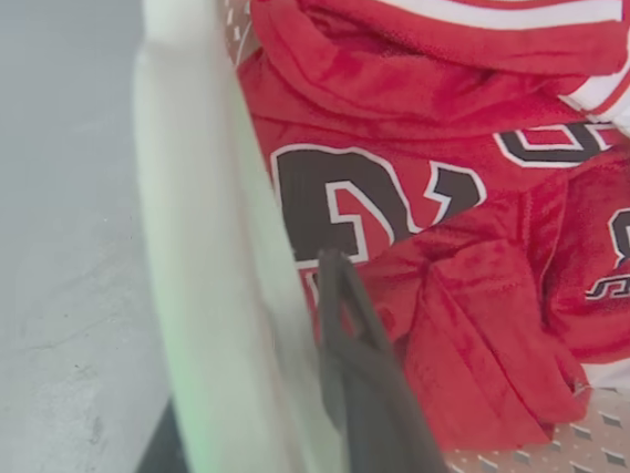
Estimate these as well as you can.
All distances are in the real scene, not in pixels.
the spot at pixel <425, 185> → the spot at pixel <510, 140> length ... 41 mm
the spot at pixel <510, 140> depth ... 226 mm
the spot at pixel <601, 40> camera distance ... 204 mm
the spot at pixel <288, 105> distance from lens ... 225 mm
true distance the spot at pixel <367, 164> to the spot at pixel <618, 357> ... 132 mm
